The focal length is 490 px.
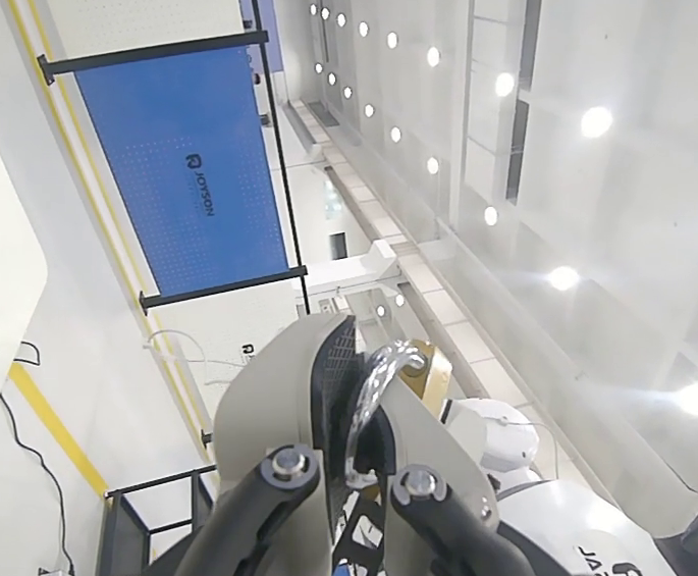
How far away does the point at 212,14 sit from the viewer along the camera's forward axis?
2.617m

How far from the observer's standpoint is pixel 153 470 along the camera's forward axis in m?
2.688

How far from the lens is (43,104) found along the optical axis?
257.9 cm

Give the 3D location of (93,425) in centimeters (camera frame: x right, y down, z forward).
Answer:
(-113.2, 60.0, 210.0)

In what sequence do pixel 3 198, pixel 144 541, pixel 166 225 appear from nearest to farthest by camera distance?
pixel 3 198 → pixel 144 541 → pixel 166 225

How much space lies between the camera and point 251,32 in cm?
264.9

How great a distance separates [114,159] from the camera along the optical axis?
9.406 ft

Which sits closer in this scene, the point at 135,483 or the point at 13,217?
the point at 13,217

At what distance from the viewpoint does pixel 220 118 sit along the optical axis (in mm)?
2864

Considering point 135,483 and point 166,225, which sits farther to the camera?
point 166,225

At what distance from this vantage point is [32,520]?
4.670 ft

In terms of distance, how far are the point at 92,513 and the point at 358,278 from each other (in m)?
4.879

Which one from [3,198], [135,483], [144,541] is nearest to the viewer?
[3,198]

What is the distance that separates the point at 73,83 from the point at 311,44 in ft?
20.095

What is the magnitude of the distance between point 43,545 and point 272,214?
7.252ft

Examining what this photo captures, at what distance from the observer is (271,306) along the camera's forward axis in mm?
3592

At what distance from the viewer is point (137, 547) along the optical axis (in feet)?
6.550

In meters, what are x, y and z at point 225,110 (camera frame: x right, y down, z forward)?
(-0.676, -0.965, 2.850)

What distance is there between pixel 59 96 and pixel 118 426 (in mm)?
1714

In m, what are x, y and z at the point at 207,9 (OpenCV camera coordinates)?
(-0.699, -1.365, 2.600)

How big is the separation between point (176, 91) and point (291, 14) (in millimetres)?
6011

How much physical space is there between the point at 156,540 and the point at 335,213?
5382mm

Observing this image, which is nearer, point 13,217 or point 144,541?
point 13,217
